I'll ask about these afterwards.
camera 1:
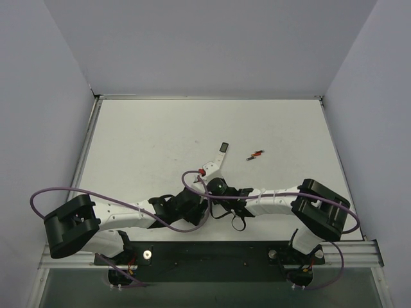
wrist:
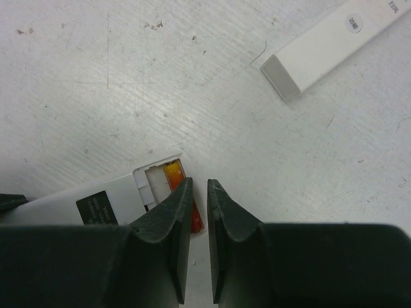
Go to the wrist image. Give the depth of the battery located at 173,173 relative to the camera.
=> 6.1 inches.
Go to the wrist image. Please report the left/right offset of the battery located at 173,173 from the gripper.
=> 0.6 inches left.
